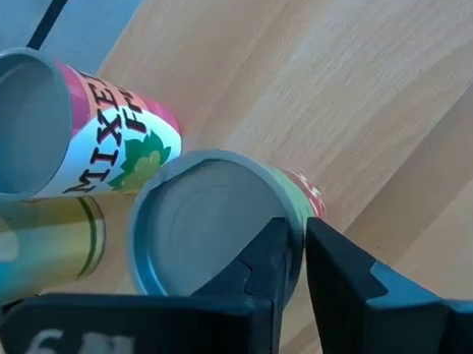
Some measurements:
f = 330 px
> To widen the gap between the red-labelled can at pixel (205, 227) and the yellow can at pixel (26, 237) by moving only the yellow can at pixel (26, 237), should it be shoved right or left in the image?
Left.
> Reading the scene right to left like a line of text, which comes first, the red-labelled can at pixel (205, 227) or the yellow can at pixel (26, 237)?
The red-labelled can.
